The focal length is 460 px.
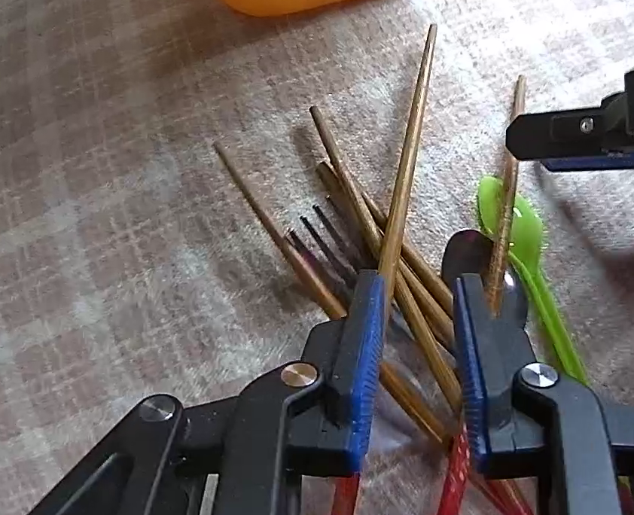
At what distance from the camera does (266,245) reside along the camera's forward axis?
0.566ft

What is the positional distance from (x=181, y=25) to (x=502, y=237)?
17.0cm

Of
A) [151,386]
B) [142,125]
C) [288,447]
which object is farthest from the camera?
[142,125]

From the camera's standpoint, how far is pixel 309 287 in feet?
0.54

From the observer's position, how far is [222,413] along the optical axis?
0.08 metres

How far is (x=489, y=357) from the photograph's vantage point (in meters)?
0.08

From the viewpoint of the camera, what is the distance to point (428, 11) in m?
0.20

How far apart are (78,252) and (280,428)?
133 millimetres

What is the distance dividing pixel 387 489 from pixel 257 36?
7.65 inches

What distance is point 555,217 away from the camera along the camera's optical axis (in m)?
0.18

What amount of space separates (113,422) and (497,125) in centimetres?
20.2

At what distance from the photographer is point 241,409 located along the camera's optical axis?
0.245 feet

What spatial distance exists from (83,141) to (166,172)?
42mm

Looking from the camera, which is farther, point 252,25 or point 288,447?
point 252,25

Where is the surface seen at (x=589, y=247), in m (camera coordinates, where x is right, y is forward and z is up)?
(0.119, 0.180, 0.001)

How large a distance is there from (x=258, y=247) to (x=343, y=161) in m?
0.05

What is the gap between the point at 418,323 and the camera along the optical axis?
159 mm

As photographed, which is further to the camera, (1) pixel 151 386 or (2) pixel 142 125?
(2) pixel 142 125

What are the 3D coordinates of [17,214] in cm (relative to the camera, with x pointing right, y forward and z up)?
(-12.9, 16.7, 1.0)

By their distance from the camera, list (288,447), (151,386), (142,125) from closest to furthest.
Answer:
(288,447) → (151,386) → (142,125)

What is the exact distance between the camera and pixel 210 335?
0.539 feet

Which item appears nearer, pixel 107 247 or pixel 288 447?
pixel 288 447

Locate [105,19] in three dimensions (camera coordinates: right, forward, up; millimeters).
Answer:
(-110, 189, 107)
